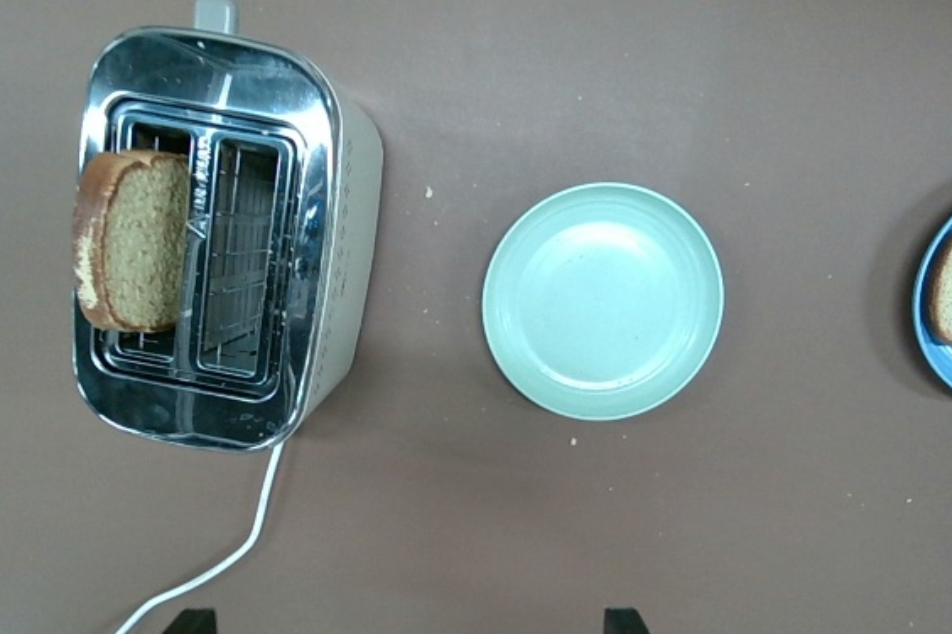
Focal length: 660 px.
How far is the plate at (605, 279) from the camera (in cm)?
54.7
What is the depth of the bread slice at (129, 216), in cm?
37.1
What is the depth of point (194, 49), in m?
0.363
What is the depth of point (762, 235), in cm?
54.8
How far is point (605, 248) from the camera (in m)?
0.548
